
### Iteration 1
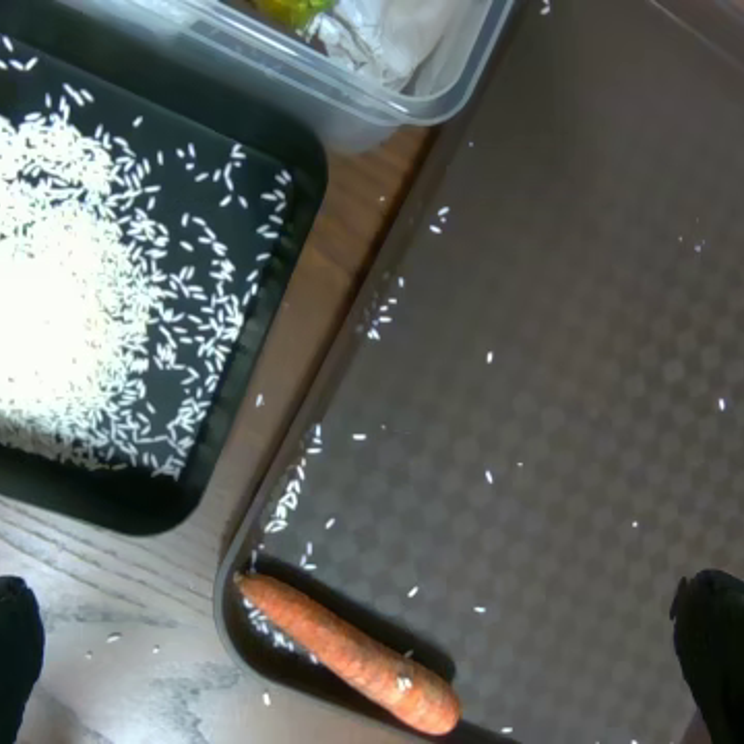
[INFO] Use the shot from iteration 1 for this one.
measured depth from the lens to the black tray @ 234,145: 311 millimetres.

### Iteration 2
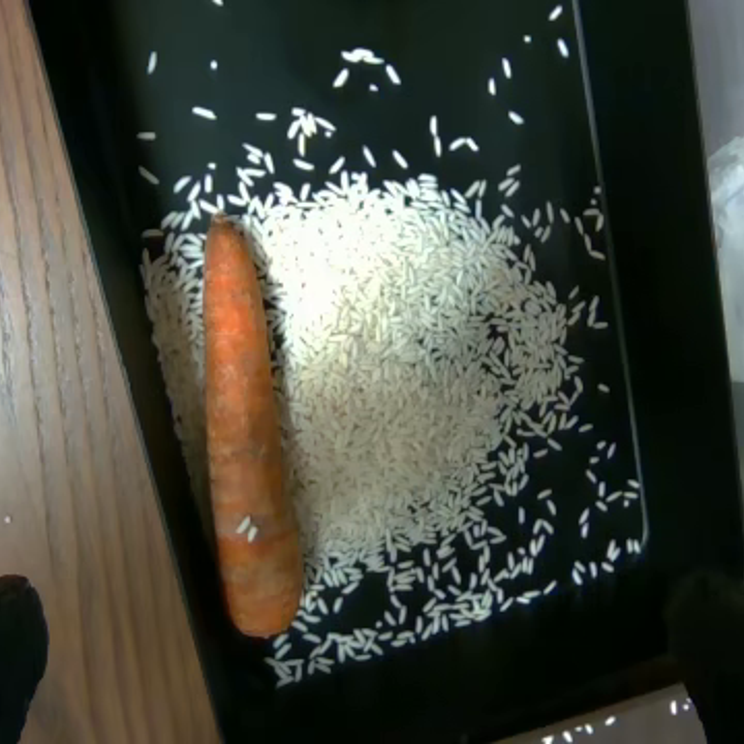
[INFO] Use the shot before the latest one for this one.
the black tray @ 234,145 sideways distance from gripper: Left: 54 millimetres.
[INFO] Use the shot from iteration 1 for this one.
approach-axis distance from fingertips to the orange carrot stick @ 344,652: 159 millimetres.
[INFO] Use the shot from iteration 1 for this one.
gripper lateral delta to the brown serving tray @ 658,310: Right: 166 millimetres.
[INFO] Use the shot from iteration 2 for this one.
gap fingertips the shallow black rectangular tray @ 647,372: 197 millimetres.
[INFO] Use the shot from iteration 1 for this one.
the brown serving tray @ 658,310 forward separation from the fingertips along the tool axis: 269 millimetres.
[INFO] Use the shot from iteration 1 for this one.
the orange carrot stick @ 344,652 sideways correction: Left: 3 millimetres.
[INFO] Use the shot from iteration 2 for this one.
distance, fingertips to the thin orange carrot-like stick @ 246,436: 113 millimetres.
